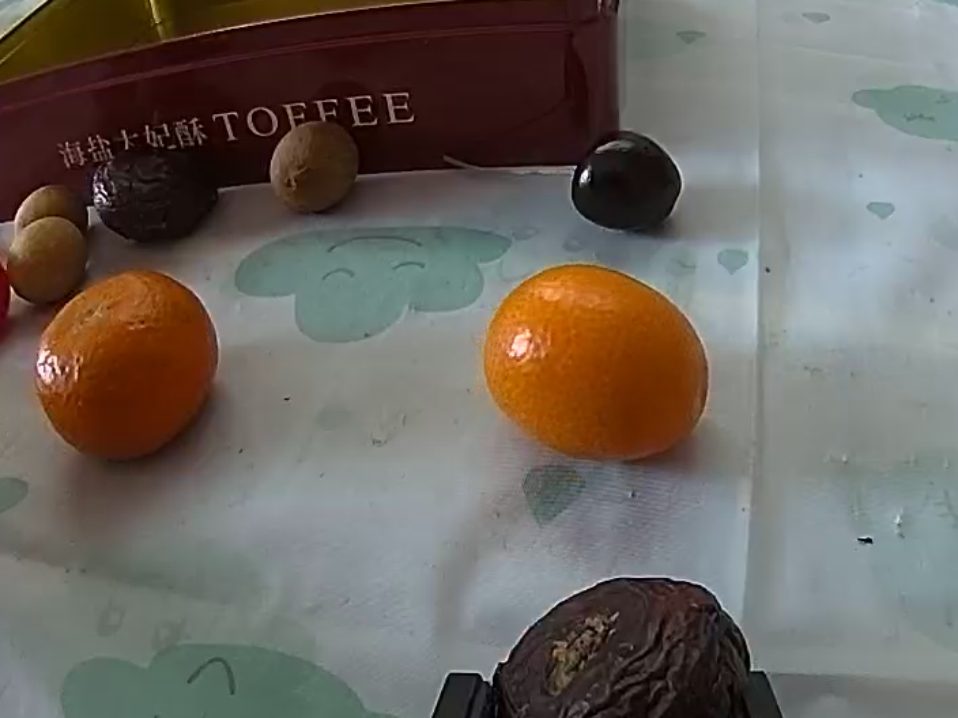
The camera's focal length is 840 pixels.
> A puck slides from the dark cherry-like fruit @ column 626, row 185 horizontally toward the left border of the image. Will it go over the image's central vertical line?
yes
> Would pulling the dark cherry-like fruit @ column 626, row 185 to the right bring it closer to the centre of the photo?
no
